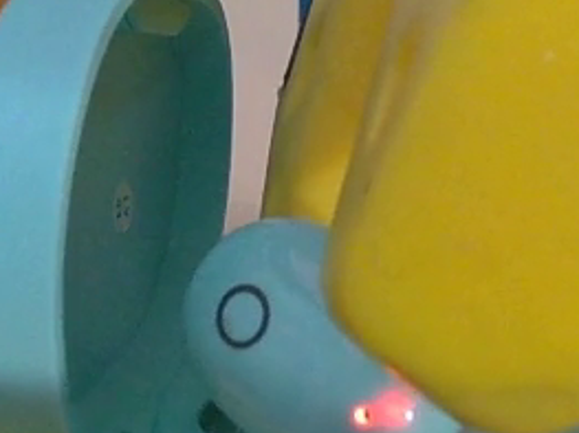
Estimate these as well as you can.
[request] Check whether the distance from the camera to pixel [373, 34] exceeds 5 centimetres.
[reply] yes
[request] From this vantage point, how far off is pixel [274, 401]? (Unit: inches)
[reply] approximately 2.2 inches
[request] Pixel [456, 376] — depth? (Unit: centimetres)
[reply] approximately 4.4 centimetres
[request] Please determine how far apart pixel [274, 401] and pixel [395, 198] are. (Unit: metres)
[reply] approximately 0.020 metres
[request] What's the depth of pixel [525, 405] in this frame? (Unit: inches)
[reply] approximately 1.7 inches
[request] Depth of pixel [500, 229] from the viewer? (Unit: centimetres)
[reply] approximately 3.9 centimetres
